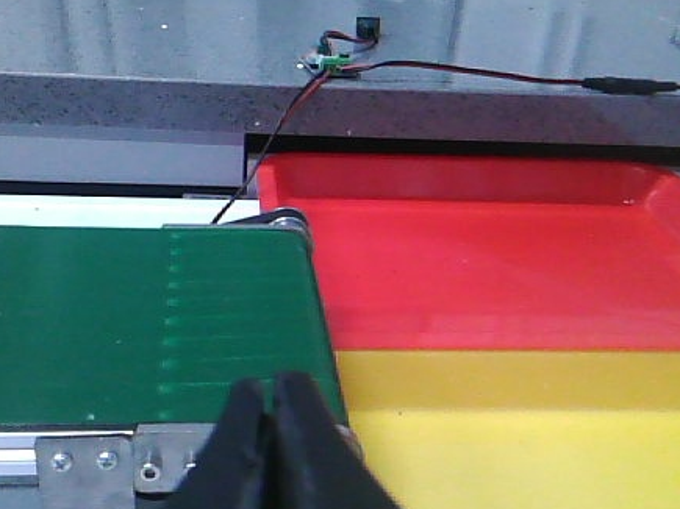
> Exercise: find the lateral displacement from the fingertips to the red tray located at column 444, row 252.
12.4cm to the right.
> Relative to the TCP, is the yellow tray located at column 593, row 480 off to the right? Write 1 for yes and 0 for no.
1
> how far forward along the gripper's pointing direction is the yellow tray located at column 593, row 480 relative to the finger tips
18.4cm.
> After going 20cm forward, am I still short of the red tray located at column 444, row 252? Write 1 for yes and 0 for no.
1
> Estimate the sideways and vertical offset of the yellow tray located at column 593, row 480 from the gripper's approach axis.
14.5cm to the right, then 15.6cm down.
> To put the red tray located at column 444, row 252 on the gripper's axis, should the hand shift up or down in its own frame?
Down.
